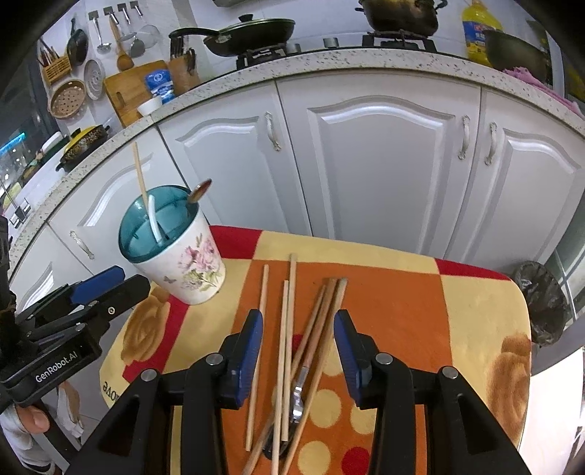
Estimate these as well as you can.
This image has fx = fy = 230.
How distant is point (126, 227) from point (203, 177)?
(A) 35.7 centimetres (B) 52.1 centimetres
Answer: B
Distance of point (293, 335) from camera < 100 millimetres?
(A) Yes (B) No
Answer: B
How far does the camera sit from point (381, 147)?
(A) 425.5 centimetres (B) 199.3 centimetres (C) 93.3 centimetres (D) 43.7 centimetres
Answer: D
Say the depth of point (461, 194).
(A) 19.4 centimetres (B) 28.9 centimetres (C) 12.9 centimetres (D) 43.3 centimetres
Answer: D
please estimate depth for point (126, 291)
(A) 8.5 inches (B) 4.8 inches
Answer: B
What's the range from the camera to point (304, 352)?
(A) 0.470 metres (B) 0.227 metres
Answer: B
